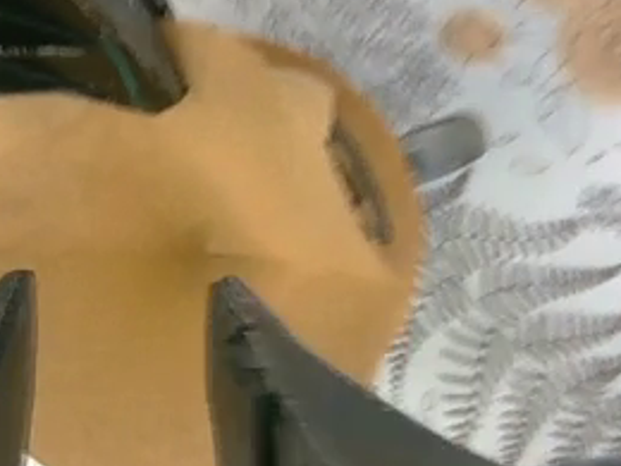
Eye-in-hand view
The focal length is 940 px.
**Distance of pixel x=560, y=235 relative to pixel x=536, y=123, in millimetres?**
About 44 mm.

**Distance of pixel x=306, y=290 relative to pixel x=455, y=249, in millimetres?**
About 175 mm.

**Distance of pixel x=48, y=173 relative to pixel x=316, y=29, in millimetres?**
About 185 mm.

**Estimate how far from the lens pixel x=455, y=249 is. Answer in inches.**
That's 15.2 in.

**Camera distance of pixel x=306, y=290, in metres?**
Somewhere near 0.220 m.

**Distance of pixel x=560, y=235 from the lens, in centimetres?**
Looks like 38.4 cm.

